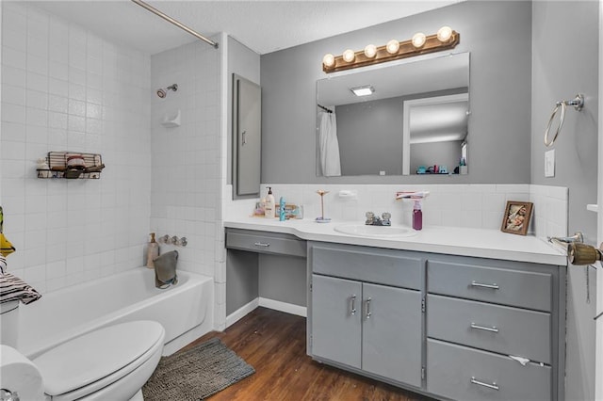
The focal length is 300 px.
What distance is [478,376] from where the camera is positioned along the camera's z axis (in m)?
1.37

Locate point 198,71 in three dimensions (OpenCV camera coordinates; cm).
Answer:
(-83, -105, 239)

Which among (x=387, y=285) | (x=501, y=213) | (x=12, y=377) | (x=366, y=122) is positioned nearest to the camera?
(x=12, y=377)

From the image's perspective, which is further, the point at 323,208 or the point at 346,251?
the point at 323,208

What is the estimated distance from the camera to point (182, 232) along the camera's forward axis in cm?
250

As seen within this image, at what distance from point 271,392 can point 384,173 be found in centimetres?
159

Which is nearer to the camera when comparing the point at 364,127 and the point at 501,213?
the point at 501,213

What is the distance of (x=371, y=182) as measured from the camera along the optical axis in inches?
88.9

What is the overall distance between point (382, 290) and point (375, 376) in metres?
0.49

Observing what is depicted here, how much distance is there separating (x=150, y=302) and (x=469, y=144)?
2.29 meters

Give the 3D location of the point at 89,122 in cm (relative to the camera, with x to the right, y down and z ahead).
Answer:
(-162, -59, 226)

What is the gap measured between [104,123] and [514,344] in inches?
118

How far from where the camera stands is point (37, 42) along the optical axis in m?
1.96

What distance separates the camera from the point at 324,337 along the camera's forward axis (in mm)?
1765

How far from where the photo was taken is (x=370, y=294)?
1.62m

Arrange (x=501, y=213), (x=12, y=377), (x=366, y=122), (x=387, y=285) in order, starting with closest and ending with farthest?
(x=12, y=377) → (x=387, y=285) → (x=501, y=213) → (x=366, y=122)

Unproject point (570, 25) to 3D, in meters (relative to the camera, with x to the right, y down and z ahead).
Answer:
(1.08, -0.70, 1.19)

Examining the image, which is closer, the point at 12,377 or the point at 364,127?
the point at 12,377

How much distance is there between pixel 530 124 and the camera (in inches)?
69.9

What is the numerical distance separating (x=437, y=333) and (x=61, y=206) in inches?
100

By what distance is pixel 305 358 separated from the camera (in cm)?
195

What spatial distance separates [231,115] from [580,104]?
2.07 meters

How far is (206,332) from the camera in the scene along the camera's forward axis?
2287mm
